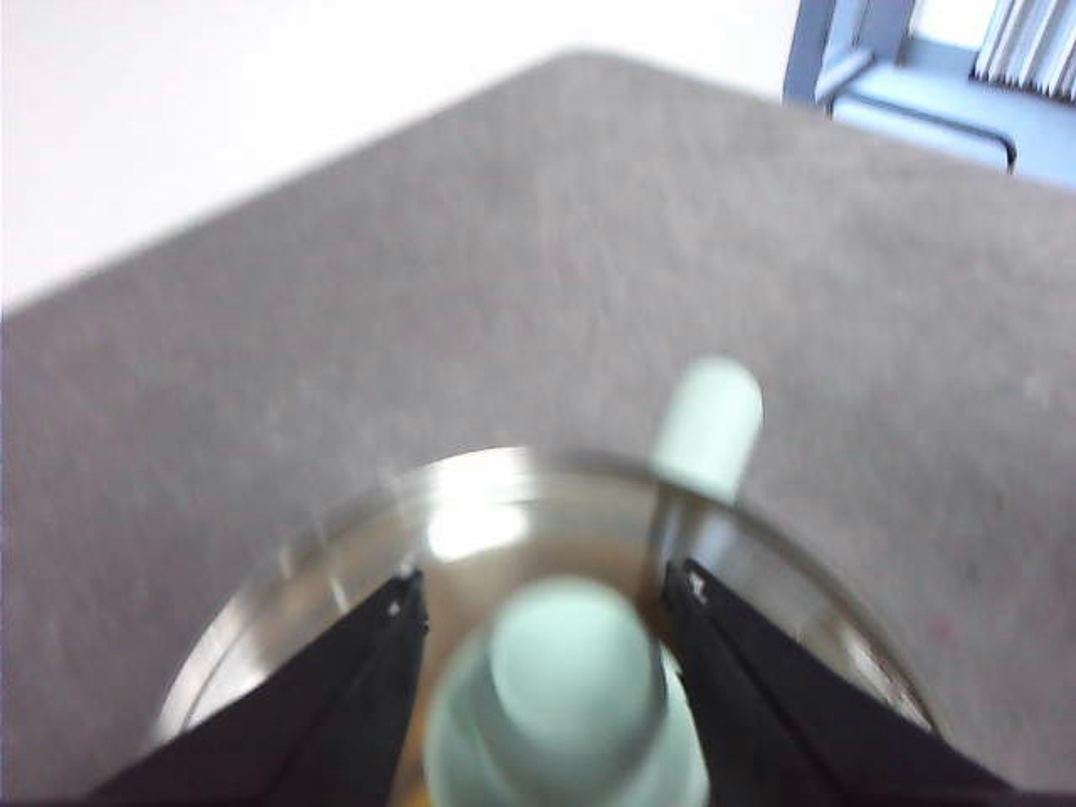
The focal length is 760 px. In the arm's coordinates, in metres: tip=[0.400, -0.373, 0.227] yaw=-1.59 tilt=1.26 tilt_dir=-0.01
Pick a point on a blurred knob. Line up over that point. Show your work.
Blurred knob: at (564, 690)
Spot straight below the gripper: (557, 606)
Error right in the image ≈ 0.000 m
Error up in the image ≈ -0.014 m
Image right, in the arm's axes = (cos(yaw), sin(yaw)) = (cos(-1.59), sin(-1.59)) = (-0.019, -1.000)
Image up, in the arm's axes = (-sin(yaw), cos(yaw)) = (1.000, -0.019)
Move = error right × image right + error up × image up = 0.000 × (-0.019, -1.000) + (-0.014) × (1.000, -0.019) = (-0.014, 0.000) m
New position = tip + move = (0.400, -0.373) + (-0.014, 0.000) = (0.386, -0.373) m
Distance to move = √((-0.014)² + 0.000²) = 0.014 m
Lined up to begin with (within 0.02 m)? 0.014 < 0.02, so yes
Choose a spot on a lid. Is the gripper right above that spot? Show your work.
Lid: at (338, 557)
Spot straight below the gripper: (557, 606)
Error right in the image ≈ -0.054 m
Error up in the image ≈ 0.043 m
Image right, in the arm's axes = (cos(yaw), sin(yaw)) = (cos(-1.59), sin(-1.59)) = (-0.019, -1.000)
Image up, in the arm's axes = (-sin(yaw), cos(yaw)) = (1.000, -0.019)
Move = error right × image right + error up × image up = -0.054 × (-0.019, -1.000) + 0.043 × (1.000, -0.019) = (0.044, 0.053) m
New position = tip + move = (0.400, -0.373) + (0.044, 0.053) = (0.444, -0.320) m
Distance to move = √(0.044² + 0.053²) = 0.069 m
Lined up (within 0.02 m)? 0.069 ≥ 0.02, so no
